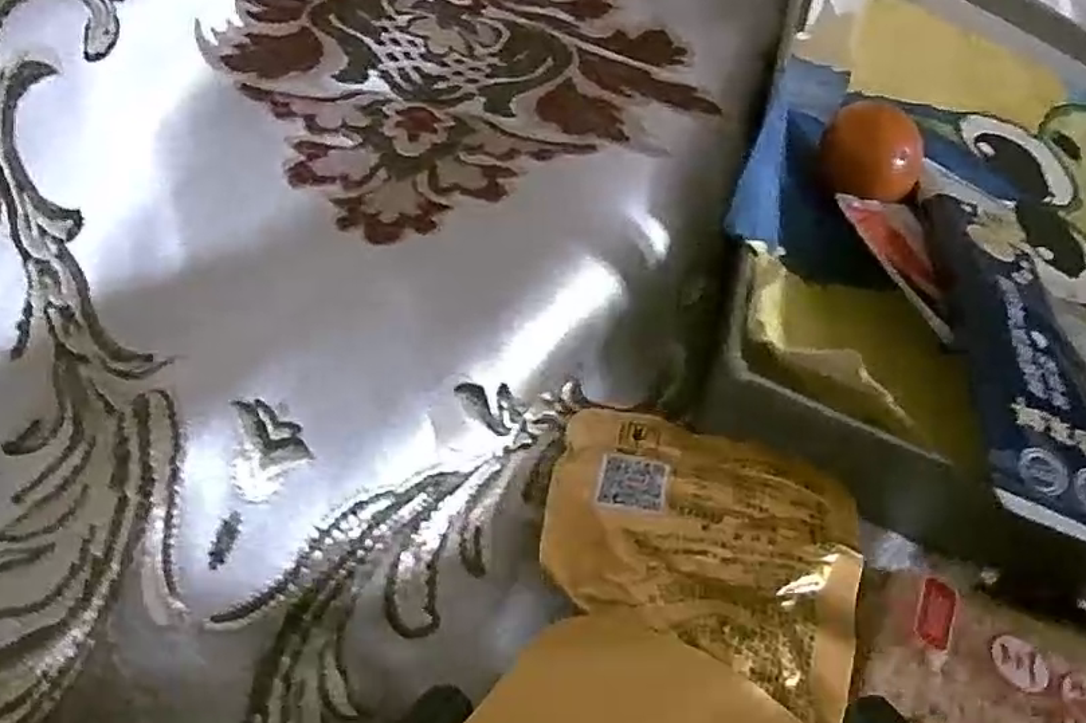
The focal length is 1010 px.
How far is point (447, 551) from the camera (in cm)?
16.8
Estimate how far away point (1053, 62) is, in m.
0.377
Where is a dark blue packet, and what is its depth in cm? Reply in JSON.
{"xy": [1038, 420], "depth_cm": 22.2}
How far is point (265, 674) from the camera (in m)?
0.139
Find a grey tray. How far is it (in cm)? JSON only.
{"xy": [904, 487], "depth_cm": 21.4}
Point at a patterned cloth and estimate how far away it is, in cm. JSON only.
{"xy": [173, 51], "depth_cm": 19.4}
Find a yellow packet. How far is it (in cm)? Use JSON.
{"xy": [717, 542], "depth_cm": 17.6}
